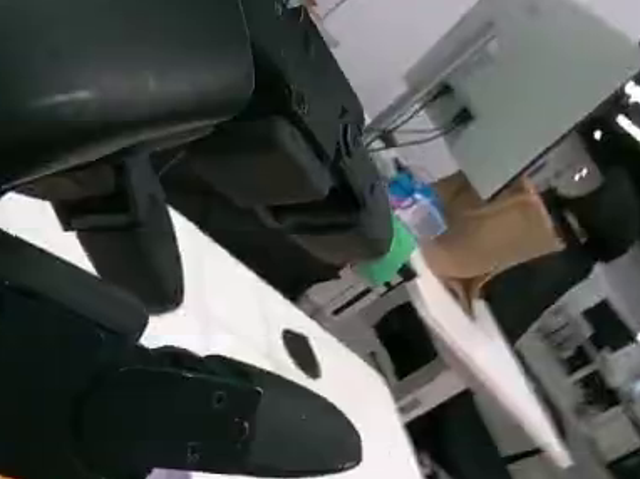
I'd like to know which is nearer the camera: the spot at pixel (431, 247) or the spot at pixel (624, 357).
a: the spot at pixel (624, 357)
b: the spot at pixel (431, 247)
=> b
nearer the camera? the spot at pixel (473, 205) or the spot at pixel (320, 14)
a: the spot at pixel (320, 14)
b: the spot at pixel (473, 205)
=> b
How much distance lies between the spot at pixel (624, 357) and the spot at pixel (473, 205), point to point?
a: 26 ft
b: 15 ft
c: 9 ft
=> b
